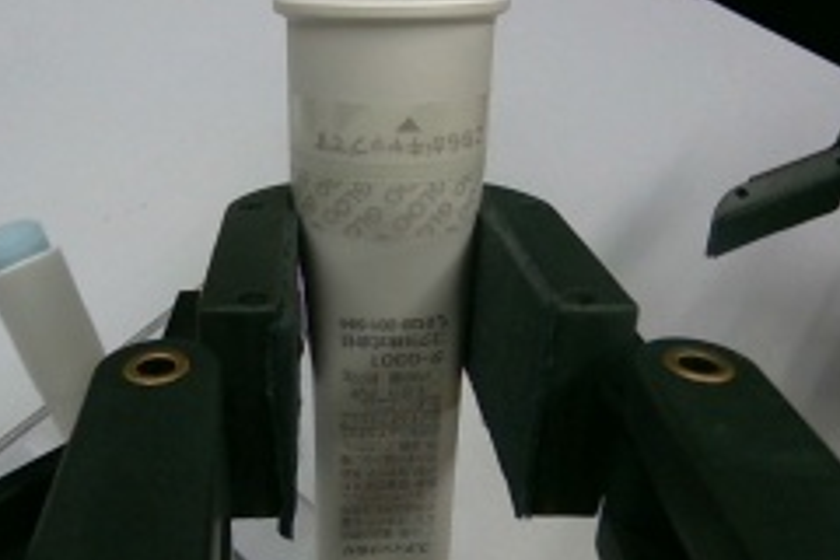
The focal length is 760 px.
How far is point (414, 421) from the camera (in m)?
0.104
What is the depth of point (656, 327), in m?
0.287
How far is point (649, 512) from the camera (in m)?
0.075
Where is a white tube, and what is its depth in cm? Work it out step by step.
Pixel: (33, 288)
Endpoints: (12, 342), (82, 309)
Apparent span = √((82 - 12)² + (342 - 309)²) = 77 px
Physical span ≈ 1.2 cm
Distance from the camera = focal length · physical span / apparent span = 760 · 1.2 / 77 = 11.8 cm
